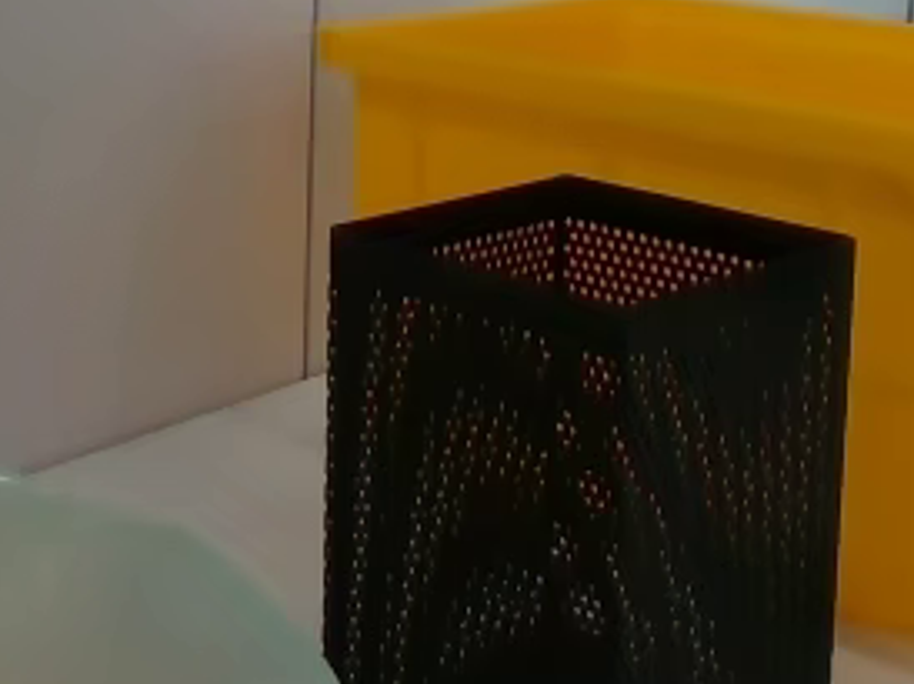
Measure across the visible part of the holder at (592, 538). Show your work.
True size ≈ 9.6 cm
Edges: (323, 526), (840, 538)
Size in pixels = √((840 - 323)² + (538 - 526)²) = 517 px
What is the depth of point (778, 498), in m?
0.367
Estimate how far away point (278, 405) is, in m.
0.598
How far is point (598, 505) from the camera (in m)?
0.337
